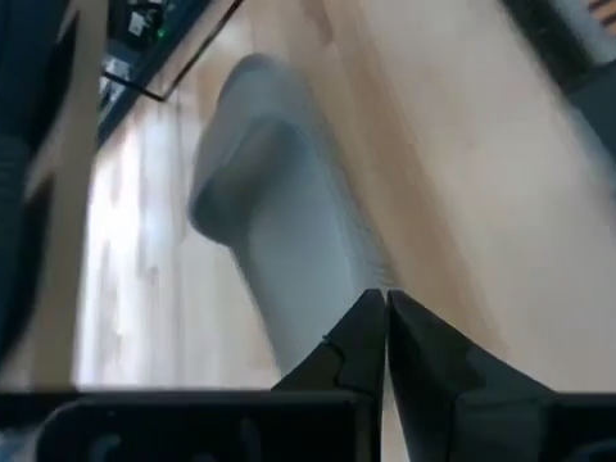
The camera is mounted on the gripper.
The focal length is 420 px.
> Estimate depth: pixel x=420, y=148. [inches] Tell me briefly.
The camera is separated from pixel x=420, y=148 by 8.9 inches.
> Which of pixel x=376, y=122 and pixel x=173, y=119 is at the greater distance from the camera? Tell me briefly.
For pixel x=376, y=122 versus pixel x=173, y=119, the deeper object is pixel x=173, y=119.
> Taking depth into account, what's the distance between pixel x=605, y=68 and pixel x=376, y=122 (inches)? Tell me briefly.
The straight-line distance between pixel x=605, y=68 and pixel x=376, y=122 is 5.8 inches.
